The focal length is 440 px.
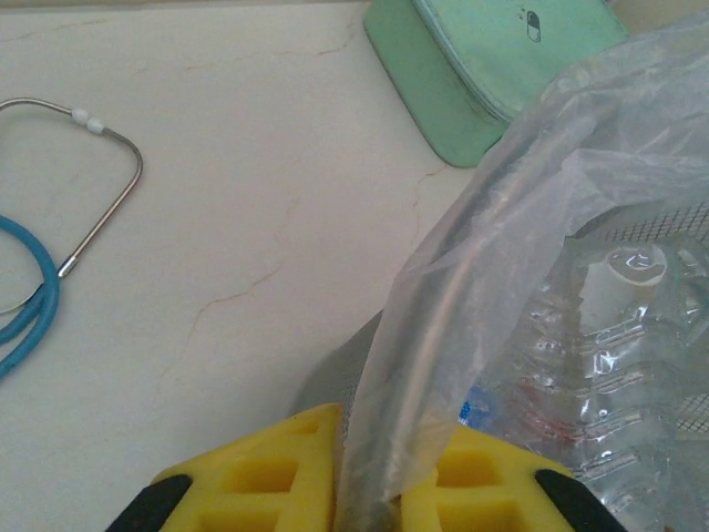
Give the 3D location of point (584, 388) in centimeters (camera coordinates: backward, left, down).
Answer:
(-23.0, -12.2, 6.6)

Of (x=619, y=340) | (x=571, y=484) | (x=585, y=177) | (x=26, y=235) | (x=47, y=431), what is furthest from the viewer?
(x=26, y=235)

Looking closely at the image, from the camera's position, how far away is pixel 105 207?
332 mm

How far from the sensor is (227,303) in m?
0.339

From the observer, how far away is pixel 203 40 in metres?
0.413

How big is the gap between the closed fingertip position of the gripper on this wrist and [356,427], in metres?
0.025

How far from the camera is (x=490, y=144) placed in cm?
42.5

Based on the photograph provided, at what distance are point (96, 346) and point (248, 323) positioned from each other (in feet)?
0.344

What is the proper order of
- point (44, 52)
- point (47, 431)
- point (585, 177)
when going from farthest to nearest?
point (44, 52) > point (47, 431) > point (585, 177)

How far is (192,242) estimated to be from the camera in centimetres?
34.6

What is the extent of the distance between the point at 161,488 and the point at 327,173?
36.6 cm

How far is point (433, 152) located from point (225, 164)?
214mm

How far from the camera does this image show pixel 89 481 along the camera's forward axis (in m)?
0.274

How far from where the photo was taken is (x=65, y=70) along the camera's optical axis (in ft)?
1.177

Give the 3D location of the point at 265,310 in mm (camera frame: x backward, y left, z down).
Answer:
(-346, 71, 36)

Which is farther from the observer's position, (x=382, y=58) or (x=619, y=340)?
(x=382, y=58)

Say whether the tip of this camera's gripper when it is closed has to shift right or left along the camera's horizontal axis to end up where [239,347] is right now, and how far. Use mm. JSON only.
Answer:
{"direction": "left", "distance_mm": 89}

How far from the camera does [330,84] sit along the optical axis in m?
0.445

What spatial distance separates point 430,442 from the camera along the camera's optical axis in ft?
0.231

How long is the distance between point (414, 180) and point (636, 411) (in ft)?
0.918

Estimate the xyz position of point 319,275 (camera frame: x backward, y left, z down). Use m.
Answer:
(-0.372, 0.030, 0.009)

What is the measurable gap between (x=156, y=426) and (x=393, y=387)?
11.09 inches

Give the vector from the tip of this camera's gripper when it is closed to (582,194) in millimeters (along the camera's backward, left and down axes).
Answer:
(-4, -50, -51)

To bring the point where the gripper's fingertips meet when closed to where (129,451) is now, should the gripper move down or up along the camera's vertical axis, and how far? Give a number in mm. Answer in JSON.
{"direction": "down", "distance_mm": 89}

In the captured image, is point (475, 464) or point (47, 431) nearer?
point (475, 464)

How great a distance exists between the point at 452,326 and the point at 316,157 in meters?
0.357

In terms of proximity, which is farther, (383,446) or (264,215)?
(264,215)
